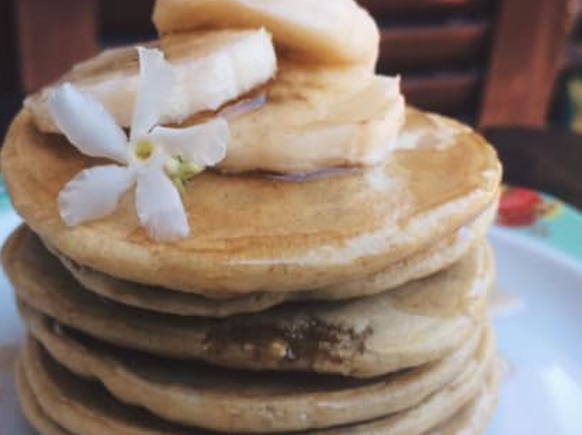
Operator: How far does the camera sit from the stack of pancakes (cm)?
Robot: The z-distance from the camera to the stack of pancakes is 25.0 cm.
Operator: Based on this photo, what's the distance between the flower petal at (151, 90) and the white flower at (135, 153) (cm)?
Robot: The straight-line distance between the flower petal at (151, 90) and the white flower at (135, 153) is 1.1 cm.
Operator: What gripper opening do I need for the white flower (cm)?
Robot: Side to side, the width of the white flower is about 3.1 cm.
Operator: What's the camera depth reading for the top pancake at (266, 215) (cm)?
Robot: The top pancake at (266, 215) has a depth from the camera of 24.7 cm.
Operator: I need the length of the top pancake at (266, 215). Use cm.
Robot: The real-world length of the top pancake at (266, 215) comes to approximately 8.3 cm.
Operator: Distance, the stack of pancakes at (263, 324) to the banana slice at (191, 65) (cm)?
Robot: The stack of pancakes at (263, 324) and the banana slice at (191, 65) sit about 4.9 cm from each other.
